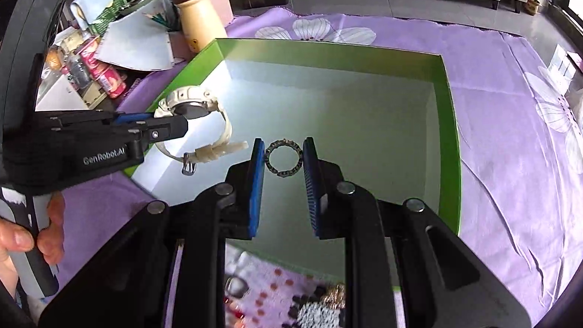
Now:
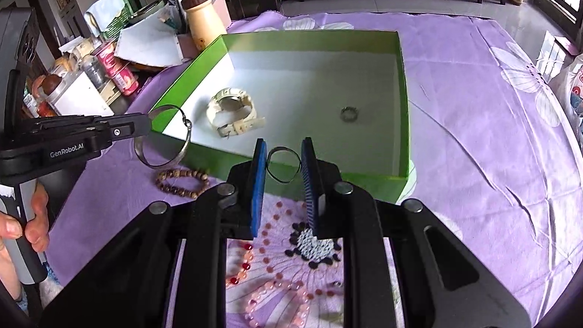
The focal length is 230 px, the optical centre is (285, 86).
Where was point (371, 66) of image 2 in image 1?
[401, 93]
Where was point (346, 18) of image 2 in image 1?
[366, 23]
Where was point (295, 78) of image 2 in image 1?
[305, 100]
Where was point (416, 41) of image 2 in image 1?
[448, 59]
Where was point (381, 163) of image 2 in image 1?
hidden
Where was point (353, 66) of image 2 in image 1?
[379, 91]
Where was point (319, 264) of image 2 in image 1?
out of view
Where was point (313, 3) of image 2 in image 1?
out of view
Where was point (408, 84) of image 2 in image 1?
hidden
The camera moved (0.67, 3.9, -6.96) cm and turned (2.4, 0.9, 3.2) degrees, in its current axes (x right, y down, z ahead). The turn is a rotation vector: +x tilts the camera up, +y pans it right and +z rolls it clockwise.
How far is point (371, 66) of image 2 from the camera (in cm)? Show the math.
In image 1: (401, 93)
Lens distortion: too large to triangulate
Depth by eye ≈ 30.5 cm
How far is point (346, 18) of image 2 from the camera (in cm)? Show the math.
In image 1: (366, 23)
Lens distortion: too large to triangulate
Depth by eye ≈ 47.7 cm
